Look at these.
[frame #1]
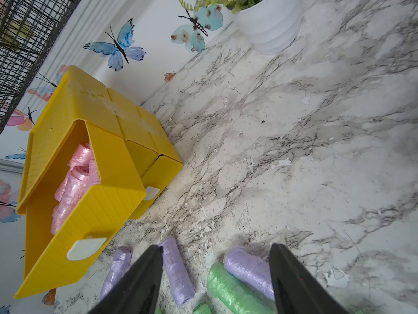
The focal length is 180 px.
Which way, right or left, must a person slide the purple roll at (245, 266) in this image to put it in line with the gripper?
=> left
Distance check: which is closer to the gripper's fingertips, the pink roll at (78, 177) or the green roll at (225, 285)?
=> the green roll
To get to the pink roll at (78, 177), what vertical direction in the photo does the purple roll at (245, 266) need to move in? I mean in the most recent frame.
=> up
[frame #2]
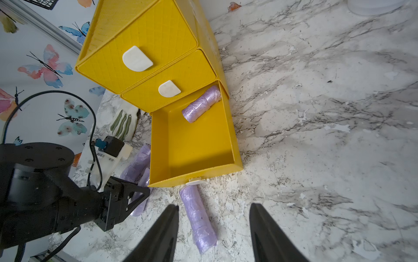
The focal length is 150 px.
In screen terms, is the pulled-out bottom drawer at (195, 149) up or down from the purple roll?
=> down
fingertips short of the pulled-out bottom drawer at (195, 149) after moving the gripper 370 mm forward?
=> no
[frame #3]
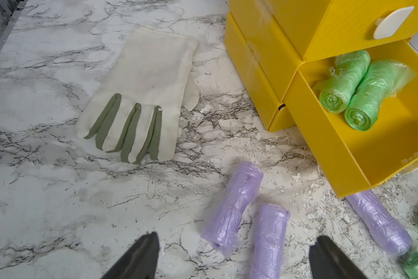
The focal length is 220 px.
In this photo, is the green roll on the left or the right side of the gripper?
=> right
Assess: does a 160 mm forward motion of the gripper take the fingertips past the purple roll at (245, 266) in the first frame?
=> yes
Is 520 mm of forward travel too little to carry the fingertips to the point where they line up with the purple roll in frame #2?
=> no
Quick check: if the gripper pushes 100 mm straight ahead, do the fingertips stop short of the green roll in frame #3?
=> yes
